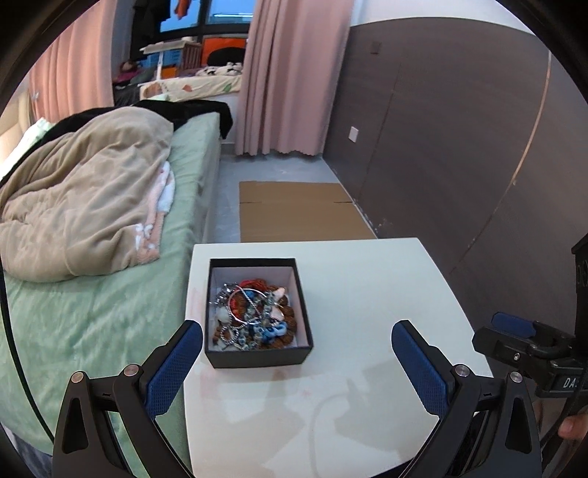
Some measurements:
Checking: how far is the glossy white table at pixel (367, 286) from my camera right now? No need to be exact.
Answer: 0.34 metres from the camera.
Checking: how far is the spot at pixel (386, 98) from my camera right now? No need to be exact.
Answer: 0.89 metres from the camera.
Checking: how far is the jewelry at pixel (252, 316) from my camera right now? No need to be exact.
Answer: 0.24 metres from the camera.
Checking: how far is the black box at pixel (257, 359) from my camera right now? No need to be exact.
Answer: 0.21 metres from the camera.
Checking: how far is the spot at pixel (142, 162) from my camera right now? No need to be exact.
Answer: 0.42 metres from the camera.
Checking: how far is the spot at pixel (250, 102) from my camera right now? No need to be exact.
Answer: 1.23 metres from the camera.
